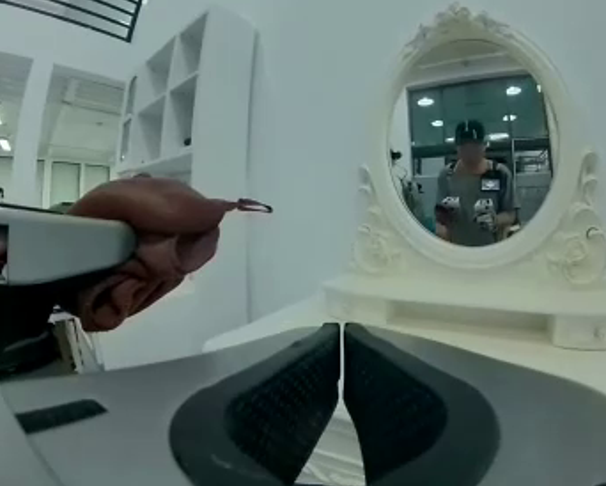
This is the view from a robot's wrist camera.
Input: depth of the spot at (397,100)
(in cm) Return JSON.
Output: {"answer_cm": 68.2}
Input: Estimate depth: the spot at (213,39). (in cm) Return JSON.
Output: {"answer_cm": 88.6}
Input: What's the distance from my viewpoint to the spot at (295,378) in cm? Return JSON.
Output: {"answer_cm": 8.6}
